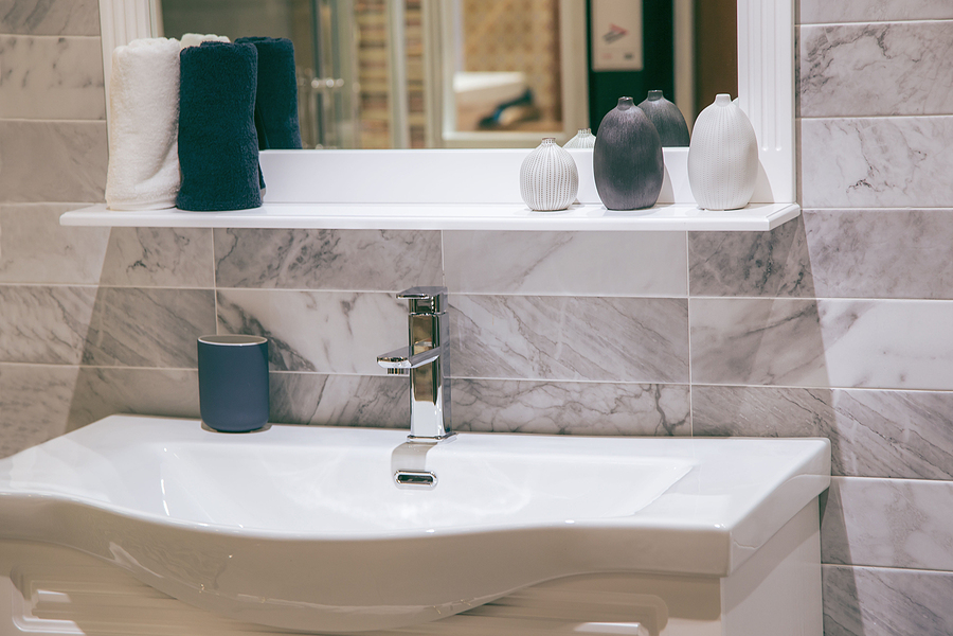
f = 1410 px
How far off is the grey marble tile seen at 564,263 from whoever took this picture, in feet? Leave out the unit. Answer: 5.6
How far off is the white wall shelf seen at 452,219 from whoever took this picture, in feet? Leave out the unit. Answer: 5.3
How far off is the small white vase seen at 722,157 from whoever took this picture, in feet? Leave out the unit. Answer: 5.2
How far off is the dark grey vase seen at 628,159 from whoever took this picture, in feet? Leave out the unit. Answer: 5.3
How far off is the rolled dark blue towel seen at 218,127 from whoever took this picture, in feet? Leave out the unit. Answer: 5.5
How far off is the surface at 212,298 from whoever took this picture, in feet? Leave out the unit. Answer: 6.0
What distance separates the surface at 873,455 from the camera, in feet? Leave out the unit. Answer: 5.5
